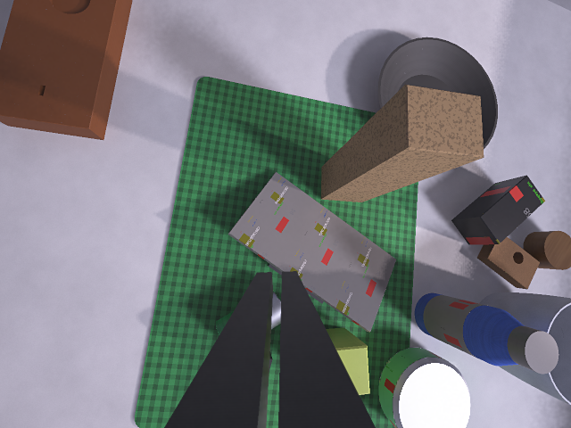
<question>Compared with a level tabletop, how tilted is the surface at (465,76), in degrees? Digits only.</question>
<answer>36</answer>
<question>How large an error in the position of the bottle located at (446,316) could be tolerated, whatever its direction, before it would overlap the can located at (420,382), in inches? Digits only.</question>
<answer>0.6</answer>
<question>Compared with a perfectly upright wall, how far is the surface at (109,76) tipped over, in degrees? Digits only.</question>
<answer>0</answer>
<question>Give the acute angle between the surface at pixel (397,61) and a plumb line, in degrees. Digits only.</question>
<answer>54</answer>
